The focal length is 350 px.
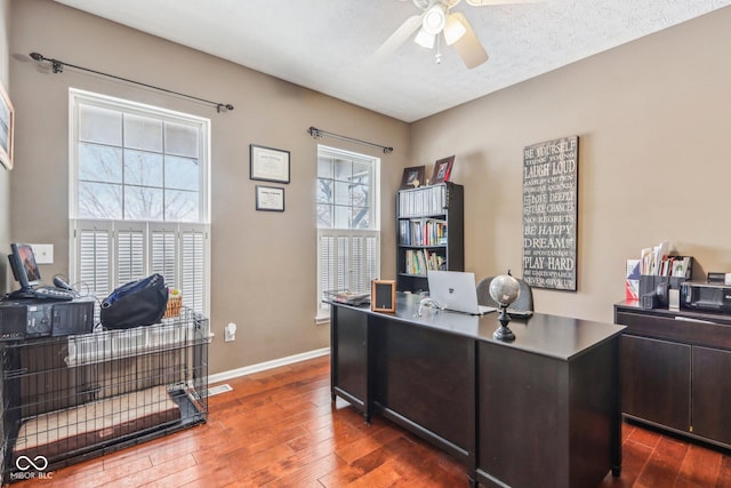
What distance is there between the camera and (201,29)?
2609 mm

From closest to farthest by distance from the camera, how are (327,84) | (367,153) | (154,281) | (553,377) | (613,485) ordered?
(553,377) < (613,485) < (154,281) < (327,84) < (367,153)

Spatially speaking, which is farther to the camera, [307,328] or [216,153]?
[307,328]

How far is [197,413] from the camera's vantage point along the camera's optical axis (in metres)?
2.43

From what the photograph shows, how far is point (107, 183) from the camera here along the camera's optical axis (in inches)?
102

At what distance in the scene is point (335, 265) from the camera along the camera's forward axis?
3834mm

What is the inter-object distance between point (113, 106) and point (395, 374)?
2.81m

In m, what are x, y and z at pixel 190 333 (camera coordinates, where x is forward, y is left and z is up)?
(2.81, 1.41, -0.72)

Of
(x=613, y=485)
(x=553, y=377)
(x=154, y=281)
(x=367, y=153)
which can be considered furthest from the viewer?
(x=367, y=153)

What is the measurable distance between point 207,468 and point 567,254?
10.1ft

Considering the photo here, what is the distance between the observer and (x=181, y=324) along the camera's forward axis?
2.46m

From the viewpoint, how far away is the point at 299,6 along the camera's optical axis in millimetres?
2336

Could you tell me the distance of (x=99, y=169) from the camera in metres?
2.56

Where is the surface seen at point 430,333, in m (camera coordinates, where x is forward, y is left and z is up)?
(1.99, -0.37, -0.51)

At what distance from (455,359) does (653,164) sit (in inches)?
87.1

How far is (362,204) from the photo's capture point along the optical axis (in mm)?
4184

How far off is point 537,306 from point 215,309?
2938 mm

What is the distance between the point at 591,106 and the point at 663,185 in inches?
34.2

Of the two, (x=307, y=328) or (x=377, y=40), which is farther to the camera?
(x=307, y=328)

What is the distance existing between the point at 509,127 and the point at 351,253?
211 cm

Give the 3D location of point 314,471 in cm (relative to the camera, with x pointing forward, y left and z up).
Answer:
(184, 27, -120)

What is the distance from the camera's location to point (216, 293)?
302 centimetres

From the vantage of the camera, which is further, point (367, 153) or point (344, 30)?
point (367, 153)
